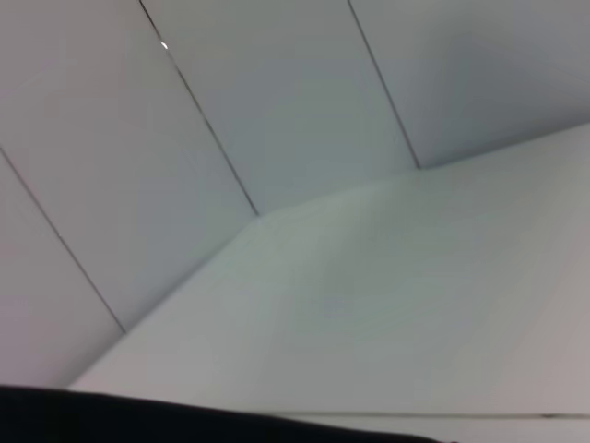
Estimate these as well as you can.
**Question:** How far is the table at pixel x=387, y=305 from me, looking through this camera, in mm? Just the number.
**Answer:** 611

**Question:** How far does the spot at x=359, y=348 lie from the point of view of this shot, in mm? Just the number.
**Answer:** 561

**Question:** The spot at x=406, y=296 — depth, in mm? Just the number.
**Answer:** 608

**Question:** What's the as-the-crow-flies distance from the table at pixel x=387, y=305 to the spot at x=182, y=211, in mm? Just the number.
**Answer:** 545

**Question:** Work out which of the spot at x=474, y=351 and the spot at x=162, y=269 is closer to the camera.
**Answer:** spot at x=474, y=351

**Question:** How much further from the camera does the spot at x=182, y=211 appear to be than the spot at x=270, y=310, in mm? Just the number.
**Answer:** 281

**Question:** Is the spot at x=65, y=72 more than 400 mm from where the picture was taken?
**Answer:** yes

